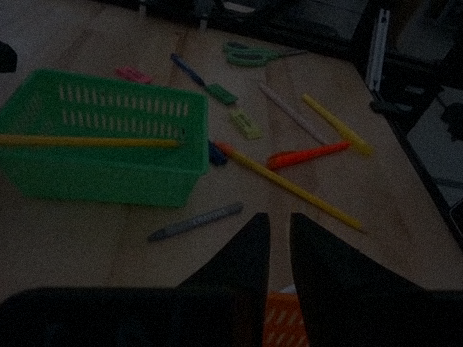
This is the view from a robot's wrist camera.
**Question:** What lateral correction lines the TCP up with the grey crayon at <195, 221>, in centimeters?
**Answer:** The left/right displacement of the grey crayon at <195, 221> relative to the tool tip is 6.1 centimeters left.

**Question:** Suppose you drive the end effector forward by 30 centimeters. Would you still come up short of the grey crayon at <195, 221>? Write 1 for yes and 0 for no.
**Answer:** 0

